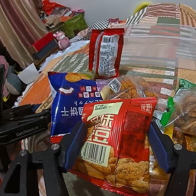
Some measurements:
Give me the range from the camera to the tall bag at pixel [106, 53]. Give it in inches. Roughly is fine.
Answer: 9 in
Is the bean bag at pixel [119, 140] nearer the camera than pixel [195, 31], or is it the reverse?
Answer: The bean bag at pixel [119, 140]
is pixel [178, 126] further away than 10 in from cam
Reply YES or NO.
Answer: NO
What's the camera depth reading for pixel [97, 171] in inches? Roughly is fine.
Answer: 3 in
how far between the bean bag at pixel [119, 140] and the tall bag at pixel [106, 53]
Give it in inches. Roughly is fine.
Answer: 7 in
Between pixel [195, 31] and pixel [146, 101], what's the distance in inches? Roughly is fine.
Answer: 10 in
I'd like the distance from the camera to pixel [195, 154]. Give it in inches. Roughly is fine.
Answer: 2 in
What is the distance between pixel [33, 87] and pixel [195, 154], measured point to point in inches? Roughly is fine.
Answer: 17 in
